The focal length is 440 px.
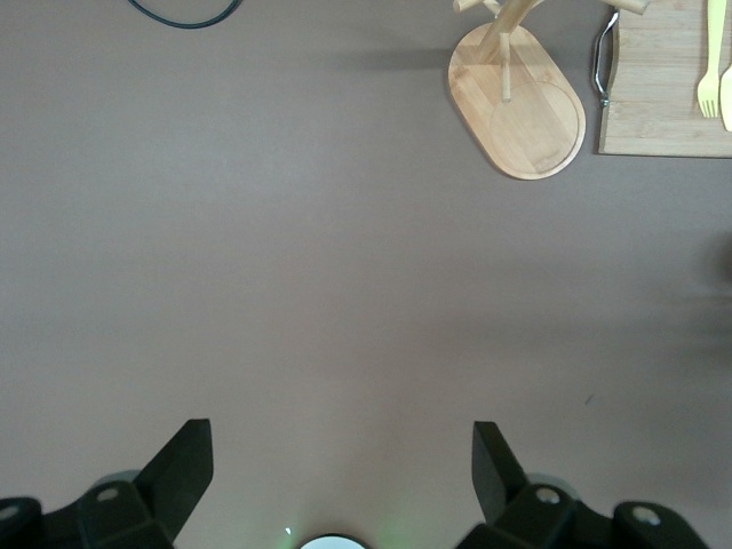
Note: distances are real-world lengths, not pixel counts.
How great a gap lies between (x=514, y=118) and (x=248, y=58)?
36.8 cm

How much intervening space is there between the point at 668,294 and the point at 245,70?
0.68 m

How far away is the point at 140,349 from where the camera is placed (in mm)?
670

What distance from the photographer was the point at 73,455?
703 millimetres

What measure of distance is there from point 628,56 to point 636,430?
532 mm

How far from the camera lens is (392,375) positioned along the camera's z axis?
2.182ft

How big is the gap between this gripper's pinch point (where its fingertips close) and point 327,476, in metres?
0.59

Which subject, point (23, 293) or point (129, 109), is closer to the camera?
point (129, 109)

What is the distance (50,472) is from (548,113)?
931 mm

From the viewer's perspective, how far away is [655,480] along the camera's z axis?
0.68 m

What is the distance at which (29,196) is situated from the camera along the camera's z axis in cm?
63.8

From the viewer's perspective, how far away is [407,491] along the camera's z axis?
695 millimetres

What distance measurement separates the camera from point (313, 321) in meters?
0.66

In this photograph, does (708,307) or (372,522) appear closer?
(708,307)

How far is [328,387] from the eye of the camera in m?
0.67

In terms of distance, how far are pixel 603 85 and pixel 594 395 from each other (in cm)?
44.0

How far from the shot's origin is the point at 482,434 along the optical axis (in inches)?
5.63

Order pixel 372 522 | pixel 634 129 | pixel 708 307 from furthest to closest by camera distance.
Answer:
pixel 372 522 > pixel 708 307 > pixel 634 129

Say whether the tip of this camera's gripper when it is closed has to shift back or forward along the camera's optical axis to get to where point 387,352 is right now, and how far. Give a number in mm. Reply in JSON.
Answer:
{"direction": "forward", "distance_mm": 495}

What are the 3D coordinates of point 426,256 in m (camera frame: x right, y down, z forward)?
(0.080, -0.033, 0.635)

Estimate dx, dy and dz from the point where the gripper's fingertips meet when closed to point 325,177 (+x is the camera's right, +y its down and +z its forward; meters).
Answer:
(-0.052, -0.205, 0.457)

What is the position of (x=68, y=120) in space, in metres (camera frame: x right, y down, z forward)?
(-0.425, -0.224, 0.619)

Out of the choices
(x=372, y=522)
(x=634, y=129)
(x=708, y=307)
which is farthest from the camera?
(x=372, y=522)

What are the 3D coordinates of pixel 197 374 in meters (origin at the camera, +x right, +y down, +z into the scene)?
(-0.263, 0.145, 0.674)

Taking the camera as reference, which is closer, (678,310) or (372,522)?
(678,310)

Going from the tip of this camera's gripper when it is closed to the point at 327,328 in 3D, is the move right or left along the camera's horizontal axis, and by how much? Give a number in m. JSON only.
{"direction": "left", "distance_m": 0.052}

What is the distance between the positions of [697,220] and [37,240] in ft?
3.12
